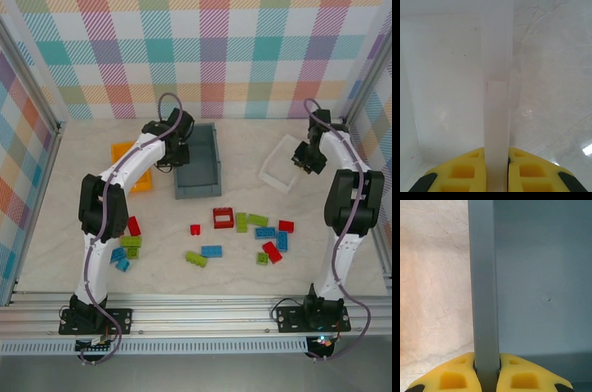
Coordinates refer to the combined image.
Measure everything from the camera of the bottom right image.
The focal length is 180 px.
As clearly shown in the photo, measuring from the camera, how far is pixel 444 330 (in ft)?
0.62

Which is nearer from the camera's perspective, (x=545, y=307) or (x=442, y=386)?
(x=442, y=386)

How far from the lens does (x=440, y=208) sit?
0.600 ft

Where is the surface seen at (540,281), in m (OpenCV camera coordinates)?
(0.044, -0.014, 0.184)

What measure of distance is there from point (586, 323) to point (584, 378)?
5.8 cm

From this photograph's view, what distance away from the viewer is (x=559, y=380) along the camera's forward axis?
64 millimetres

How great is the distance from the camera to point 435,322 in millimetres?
187

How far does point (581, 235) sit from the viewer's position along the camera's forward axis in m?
0.18

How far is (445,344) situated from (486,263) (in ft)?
0.47

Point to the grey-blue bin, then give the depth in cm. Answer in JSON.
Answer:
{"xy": [550, 276], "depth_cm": 18.4}

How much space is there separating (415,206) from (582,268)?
181 millimetres

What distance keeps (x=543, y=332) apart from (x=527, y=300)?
0.04m

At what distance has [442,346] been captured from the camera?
0.622 feet

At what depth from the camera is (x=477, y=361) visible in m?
0.07

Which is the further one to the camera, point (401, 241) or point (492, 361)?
point (401, 241)

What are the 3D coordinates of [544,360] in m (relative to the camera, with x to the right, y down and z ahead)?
(0.051, 0.068, 0.194)

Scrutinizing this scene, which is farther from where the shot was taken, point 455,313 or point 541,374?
point 455,313

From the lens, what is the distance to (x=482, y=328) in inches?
2.79
